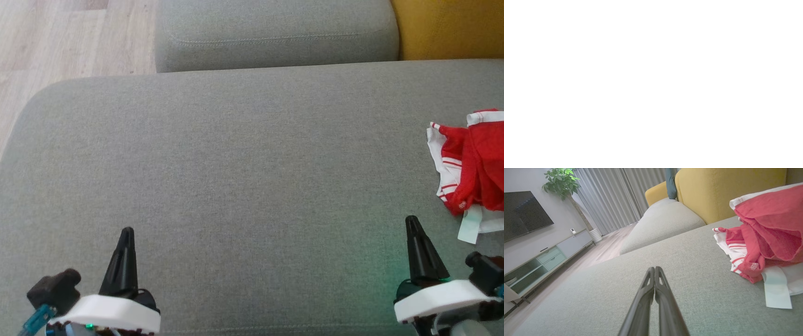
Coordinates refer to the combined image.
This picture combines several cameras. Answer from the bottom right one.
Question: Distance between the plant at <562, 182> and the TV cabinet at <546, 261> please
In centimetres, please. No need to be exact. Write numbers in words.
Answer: one hundred ninety-nine centimetres

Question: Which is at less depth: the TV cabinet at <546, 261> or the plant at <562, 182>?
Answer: the TV cabinet

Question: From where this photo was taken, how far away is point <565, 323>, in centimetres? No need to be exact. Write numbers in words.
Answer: twenty-seven centimetres

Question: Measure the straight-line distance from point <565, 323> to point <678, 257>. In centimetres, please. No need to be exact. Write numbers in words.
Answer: thirty-two centimetres

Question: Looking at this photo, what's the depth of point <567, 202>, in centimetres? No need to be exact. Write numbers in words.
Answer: two hundred ninety-two centimetres

